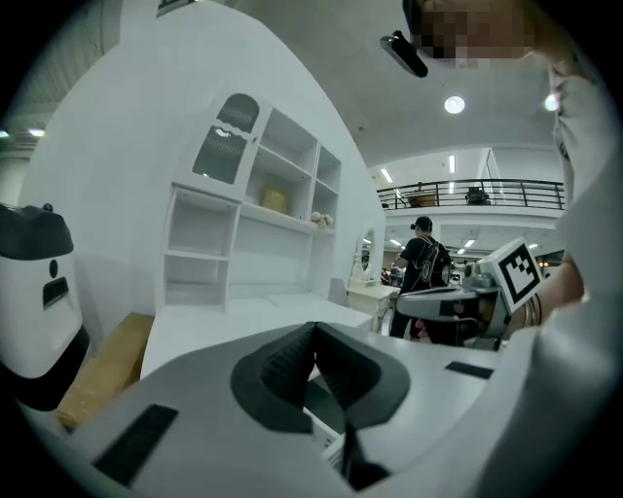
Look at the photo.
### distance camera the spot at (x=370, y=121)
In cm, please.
Around 331.1 cm

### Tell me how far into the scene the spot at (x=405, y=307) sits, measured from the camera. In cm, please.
Around 16.8 cm

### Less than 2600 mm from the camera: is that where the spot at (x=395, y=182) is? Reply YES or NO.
NO

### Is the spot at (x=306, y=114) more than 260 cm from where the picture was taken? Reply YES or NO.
NO

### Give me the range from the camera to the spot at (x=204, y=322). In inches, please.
Around 17.5 in

